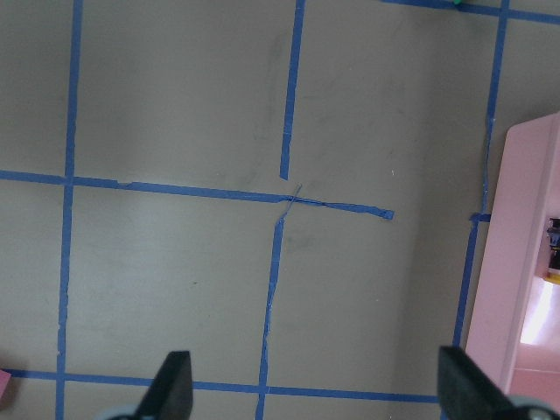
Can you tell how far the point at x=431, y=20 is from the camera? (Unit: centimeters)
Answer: ~45.7cm
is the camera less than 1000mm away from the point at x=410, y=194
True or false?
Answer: True
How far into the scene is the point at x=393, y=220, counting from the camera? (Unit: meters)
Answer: ~0.485m
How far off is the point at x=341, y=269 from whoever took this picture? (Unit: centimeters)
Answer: ~48.9cm
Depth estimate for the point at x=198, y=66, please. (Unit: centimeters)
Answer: ~45.1cm
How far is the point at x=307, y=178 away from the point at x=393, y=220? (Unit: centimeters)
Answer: ~11.5cm
